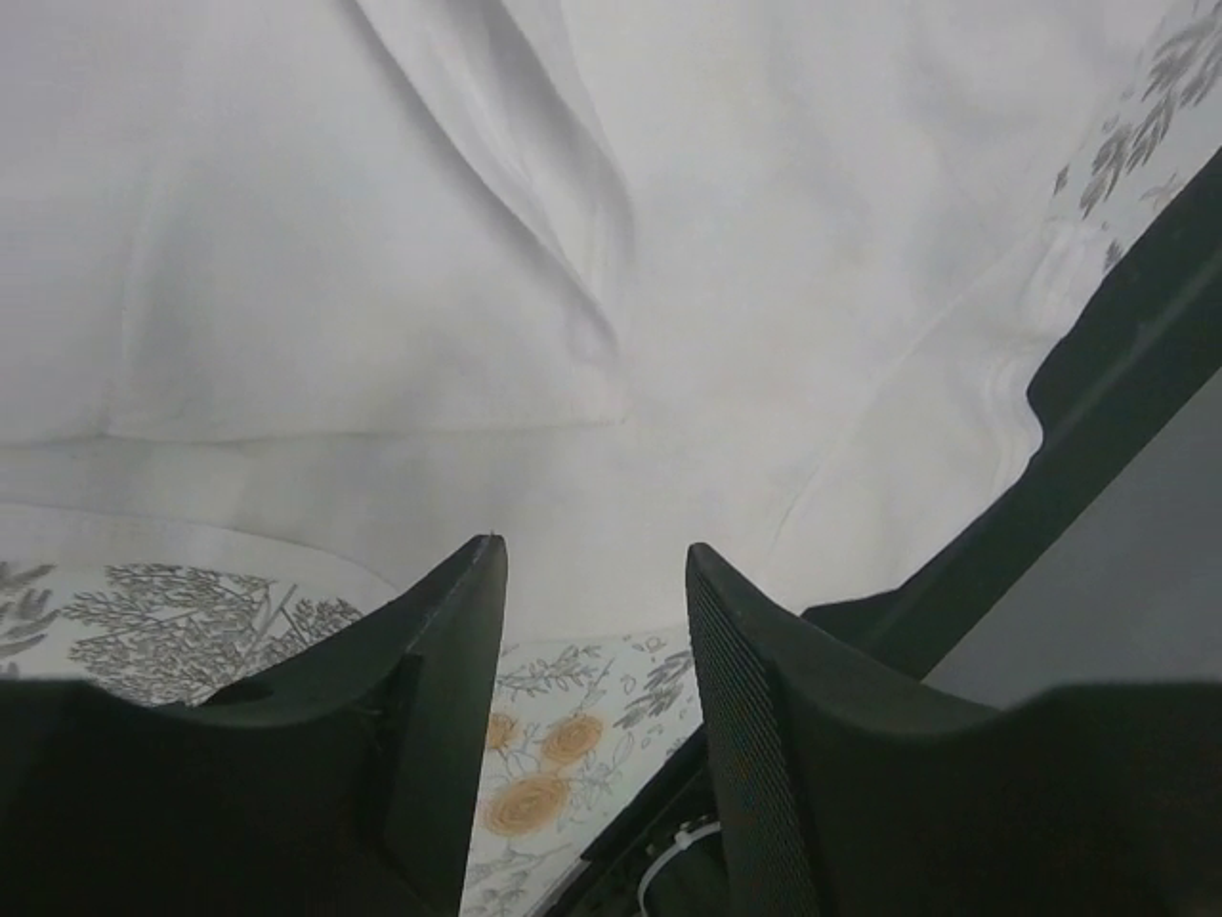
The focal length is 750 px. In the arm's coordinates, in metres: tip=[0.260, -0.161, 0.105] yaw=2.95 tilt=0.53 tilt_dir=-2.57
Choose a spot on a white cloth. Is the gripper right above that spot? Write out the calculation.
White cloth: pixel (854, 277)
Going straight down, the gripper lands at: (474, 387)
Gap right in the picture ≈ 0.134 m
Gap up in the picture ≈ 0.020 m
Picture right, in the arm's axes = (cos(yaw), sin(yaw)) = (cos(2.95), sin(2.95)) = (-0.982, 0.190)
Picture up, in the arm's axes = (-sin(yaw), cos(yaw)) = (-0.190, -0.982)
Move = gap right × picture right + gap up × picture up = 0.134 × (-0.982, 0.190) + 0.020 × (-0.190, -0.982) = (-0.135, 0.006) m
Target = tip + move = (0.260, -0.161) + (-0.135, 0.006) = (0.125, -0.155) m
Length of the move = √((-0.135)² + 0.006²) = 0.135 m
Lined up (within 0.02 m)? 0.135 ≥ 0.02, so no
